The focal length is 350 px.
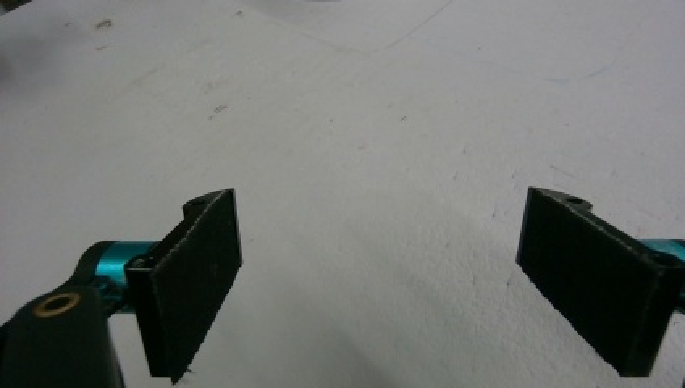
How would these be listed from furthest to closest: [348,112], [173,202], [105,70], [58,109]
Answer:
[105,70], [58,109], [348,112], [173,202]

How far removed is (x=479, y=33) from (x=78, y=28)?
0.407 meters

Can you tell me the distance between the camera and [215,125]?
231 mm

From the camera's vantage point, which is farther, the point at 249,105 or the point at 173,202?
the point at 249,105

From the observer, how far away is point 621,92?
0.657 ft

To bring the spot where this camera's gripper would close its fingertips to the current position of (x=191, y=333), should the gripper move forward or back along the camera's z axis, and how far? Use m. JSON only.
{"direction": "back", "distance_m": 0.038}

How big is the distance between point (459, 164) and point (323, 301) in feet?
0.325

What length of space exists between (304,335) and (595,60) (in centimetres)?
23.8

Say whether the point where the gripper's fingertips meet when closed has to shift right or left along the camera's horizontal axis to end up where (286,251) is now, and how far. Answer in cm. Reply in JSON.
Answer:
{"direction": "left", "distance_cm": 3.5}

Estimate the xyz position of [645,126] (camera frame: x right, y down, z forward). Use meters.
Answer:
(0.159, -0.035, 0.183)

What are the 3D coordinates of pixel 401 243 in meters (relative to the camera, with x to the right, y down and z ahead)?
(0.027, 0.023, 0.161)

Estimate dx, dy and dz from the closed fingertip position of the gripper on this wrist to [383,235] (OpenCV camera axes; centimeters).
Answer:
(1.1, 1.3, 5.3)

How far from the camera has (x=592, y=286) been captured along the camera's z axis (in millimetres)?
76

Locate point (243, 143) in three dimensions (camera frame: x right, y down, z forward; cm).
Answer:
(-6.1, -3.1, 21.6)

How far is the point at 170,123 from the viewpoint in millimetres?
239

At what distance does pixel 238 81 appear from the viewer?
0.261 m

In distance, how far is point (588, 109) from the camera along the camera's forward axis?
196 mm

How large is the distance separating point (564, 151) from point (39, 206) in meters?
0.301

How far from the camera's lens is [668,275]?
62 millimetres

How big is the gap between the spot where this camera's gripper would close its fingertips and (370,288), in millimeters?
51

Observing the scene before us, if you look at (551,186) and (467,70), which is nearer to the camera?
(551,186)

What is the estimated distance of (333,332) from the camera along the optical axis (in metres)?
0.141

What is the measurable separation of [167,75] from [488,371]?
11.60 inches

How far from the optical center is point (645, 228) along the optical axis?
0.150 m

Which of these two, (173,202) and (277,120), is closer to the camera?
(173,202)

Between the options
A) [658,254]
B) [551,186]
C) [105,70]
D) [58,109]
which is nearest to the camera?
[658,254]

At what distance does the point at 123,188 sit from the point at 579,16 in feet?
1.078
